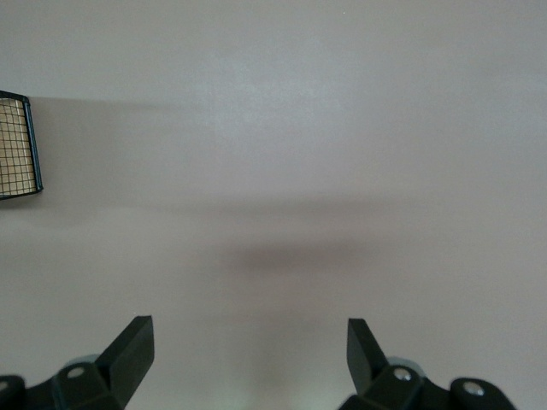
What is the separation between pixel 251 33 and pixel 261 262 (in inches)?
14.76

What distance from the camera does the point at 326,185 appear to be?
55.6 centimetres

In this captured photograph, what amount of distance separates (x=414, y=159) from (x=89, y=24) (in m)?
0.563

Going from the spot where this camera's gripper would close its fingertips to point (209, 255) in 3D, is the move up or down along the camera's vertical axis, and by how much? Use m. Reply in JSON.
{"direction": "down", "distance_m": 0.027}

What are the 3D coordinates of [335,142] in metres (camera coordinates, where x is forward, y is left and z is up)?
(0.543, -0.098, 0.105)

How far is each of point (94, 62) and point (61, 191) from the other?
22.2 centimetres

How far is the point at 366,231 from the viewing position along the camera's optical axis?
571 mm

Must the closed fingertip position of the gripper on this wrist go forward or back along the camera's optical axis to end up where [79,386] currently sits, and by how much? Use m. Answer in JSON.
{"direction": "back", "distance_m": 0.064}

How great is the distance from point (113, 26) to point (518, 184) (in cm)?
70.9

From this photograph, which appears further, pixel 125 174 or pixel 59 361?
pixel 59 361

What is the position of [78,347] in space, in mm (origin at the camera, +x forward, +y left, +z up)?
(617, 372, -266)

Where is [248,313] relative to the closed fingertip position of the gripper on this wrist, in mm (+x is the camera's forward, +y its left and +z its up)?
(437, 39, -135)

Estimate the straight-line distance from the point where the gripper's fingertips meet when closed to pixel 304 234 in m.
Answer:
0.413

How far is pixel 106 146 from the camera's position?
0.547 meters

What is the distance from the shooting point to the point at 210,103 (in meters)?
0.533

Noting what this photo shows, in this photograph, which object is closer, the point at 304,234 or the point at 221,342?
the point at 304,234

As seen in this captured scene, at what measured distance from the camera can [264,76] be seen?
52.4 centimetres

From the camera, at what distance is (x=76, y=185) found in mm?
560

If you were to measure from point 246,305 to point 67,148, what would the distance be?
408 millimetres

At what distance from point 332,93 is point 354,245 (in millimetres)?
257

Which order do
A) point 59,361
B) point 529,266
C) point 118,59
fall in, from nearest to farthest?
point 118,59 → point 529,266 → point 59,361

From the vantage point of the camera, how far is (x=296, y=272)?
585 millimetres

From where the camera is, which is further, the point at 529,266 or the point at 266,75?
the point at 529,266

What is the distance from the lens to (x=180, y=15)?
1.668 feet

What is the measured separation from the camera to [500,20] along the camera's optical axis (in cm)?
50.5

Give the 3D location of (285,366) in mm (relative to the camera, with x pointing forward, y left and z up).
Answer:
(622, -18, -304)

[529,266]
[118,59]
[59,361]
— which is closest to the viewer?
[118,59]
